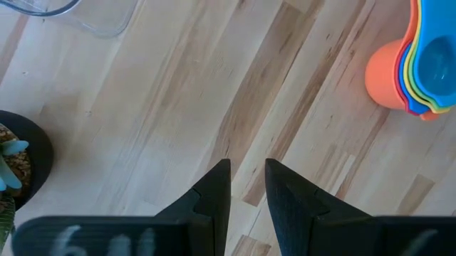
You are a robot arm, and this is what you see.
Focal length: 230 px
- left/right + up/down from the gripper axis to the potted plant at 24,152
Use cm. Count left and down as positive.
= (18.4, 2.8)
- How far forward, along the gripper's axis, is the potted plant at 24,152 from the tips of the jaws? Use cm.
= 7.7
